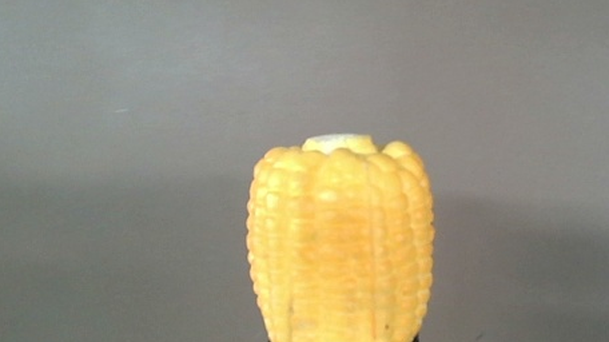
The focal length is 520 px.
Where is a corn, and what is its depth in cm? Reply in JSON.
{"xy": [339, 239], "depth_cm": 12.0}
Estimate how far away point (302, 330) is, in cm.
12.5
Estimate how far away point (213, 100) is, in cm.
33.9
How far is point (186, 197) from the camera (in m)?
0.34
